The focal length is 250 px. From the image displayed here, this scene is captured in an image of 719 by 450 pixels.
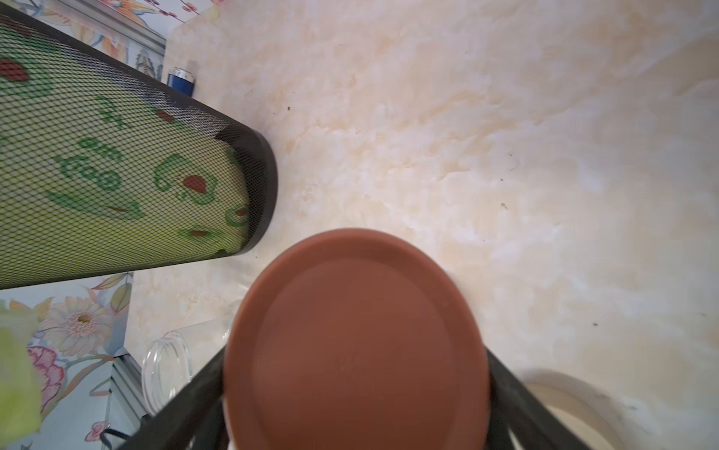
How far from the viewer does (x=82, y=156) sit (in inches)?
7.45

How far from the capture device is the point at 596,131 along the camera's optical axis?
0.175m

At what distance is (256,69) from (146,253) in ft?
0.946

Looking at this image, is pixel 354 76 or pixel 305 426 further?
pixel 354 76

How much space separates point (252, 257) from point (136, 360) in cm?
45.2

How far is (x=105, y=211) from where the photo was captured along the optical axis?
203 mm

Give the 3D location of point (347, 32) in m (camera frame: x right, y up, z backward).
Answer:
(-0.004, 0.204, -0.299)

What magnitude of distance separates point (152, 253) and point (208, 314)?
203 millimetres

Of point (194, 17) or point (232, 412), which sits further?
point (194, 17)

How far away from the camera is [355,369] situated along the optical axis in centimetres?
7.5

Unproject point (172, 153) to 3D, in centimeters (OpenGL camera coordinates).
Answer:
(-18.1, 5.8, -25.4)

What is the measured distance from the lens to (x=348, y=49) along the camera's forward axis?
29.6cm

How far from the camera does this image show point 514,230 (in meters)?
0.197

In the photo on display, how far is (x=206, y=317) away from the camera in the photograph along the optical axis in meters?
0.420

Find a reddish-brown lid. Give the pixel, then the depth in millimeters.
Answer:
(357, 342), 76 millimeters

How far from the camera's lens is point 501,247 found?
201 mm

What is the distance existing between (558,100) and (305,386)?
240 millimetres
